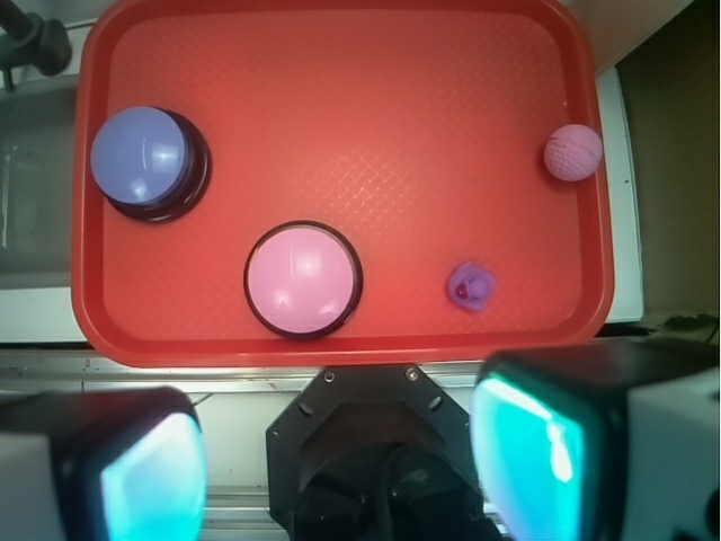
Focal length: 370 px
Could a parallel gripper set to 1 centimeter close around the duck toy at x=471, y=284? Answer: no
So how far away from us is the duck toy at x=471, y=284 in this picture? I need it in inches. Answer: It's 11 inches away.
